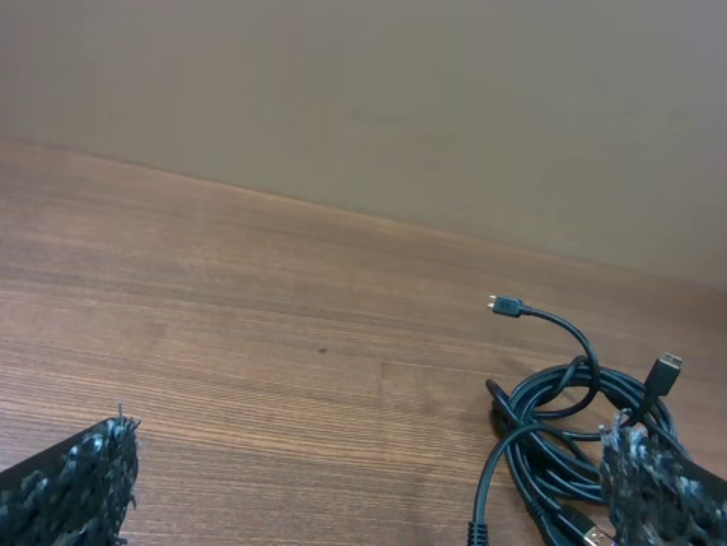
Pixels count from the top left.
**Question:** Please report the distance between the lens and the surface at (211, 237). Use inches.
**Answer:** The estimated depth of the surface at (211, 237) from the camera is 19.3 in.

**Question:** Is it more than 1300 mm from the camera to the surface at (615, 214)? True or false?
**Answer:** False.

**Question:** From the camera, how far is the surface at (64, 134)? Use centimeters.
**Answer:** In camera coordinates, the surface at (64, 134) has a depth of 57.5 cm.

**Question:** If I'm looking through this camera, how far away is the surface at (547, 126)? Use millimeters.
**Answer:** Along the camera's viewing axis, the surface at (547, 126) is 584 mm out.

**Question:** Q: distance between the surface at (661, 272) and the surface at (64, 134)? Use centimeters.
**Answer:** In the real scene, the surface at (661, 272) and the surface at (64, 134) are separated by 80.0 cm, point to point.

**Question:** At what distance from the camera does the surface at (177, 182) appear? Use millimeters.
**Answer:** Along the camera's viewing axis, the surface at (177, 182) is 576 mm out.

